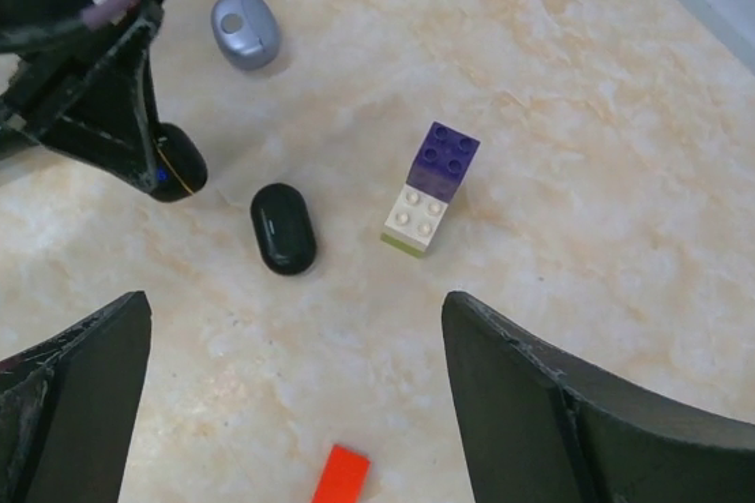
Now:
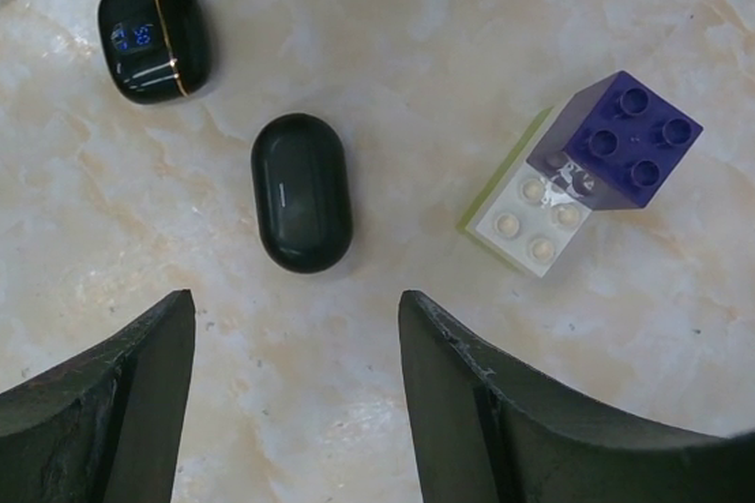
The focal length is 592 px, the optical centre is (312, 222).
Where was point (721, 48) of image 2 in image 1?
[512, 117]
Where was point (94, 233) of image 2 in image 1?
[156, 276]
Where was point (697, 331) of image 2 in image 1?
[540, 279]
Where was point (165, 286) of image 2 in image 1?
[204, 302]
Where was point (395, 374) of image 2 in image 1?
[359, 335]
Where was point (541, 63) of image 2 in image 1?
[412, 139]
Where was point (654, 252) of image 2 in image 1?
[503, 235]
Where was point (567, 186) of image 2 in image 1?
[431, 192]
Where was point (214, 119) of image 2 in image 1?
[224, 196]
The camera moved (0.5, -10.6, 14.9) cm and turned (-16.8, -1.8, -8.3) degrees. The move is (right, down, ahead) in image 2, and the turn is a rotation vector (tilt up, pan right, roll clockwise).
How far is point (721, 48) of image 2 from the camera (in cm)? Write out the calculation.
In image 1: (512, 117)
Lens distortion: small
Corrected for the turn = (512, 117) rotated by (16.8, 1.8, 8.3) degrees = (581, -43)
Disparity in x = 581 - 721 = -140 px
Pixels from centre = 581 - 312 = 269 px
Depth = (focal length * move right - pixels from centre * move ahead) / disparity = (592 * 0.5 - 269 * 14.9) / (-140) = (296 - 4008.1) / (-140) = -3712.1 / (-140) = 26.5 cm
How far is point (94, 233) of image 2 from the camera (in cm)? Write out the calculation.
In image 1: (156, 276)
Lens distortion: small
Corrected for the turn = (156, 276) rotated by (16.8, 1.8, 8.3) degrees = (179, 79)
Disparity in y = 79 - 233 = -154 px
Pixels from centre = 79 - 222 = -143 px
Depth = (focal length * move down - pixels from centre * move ahead) / disparity = (592 * (-10.6) - (-143) * 14.9) / (-154) = (-6275.2 - (-2130.7)) / (-154) = -4144.5 / (-154) = 26.9 cm
